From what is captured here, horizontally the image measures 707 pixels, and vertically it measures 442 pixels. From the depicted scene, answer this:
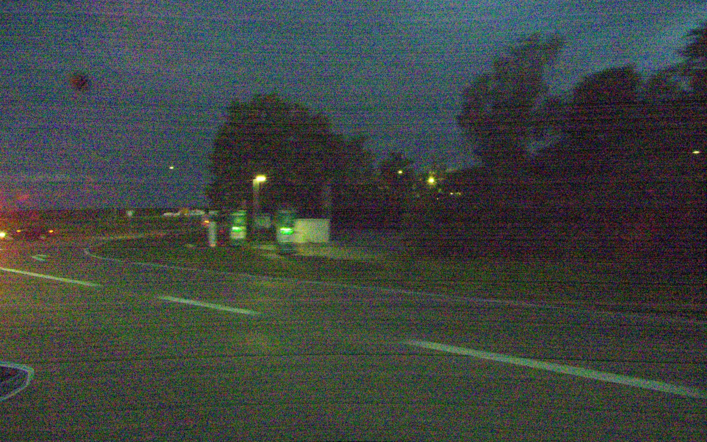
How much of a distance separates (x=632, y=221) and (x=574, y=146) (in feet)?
46.2

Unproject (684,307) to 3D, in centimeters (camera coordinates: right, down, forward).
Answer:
(658, 152, 720)

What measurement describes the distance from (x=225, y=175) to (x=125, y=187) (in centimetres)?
833

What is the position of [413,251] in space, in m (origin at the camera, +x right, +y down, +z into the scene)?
(2.26, 0.85, 13.64)

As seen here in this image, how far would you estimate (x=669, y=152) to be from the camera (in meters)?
10.0

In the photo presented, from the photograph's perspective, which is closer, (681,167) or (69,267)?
(681,167)

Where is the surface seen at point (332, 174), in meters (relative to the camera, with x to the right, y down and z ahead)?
(-1.90, -4.52, 31.57)

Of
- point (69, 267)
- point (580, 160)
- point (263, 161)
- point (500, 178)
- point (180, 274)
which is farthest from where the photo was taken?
point (263, 161)

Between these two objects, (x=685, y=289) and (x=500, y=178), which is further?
(x=500, y=178)

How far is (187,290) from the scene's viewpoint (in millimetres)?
8715

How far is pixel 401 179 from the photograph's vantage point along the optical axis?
4721 cm

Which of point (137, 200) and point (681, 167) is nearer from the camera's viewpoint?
point (681, 167)

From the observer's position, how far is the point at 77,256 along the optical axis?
17386 millimetres

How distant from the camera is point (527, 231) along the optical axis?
41.3ft

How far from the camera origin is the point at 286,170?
31.3 m

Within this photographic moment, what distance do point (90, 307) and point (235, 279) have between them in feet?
13.7

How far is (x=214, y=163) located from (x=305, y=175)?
33.2 ft

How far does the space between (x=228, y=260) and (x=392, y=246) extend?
40.5 ft

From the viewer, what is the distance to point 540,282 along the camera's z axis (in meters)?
9.39

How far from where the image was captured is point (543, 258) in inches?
422

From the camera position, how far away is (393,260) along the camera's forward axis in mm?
14559

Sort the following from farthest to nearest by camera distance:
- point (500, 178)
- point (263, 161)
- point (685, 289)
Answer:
point (263, 161), point (500, 178), point (685, 289)

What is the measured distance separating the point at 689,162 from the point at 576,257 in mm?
3363
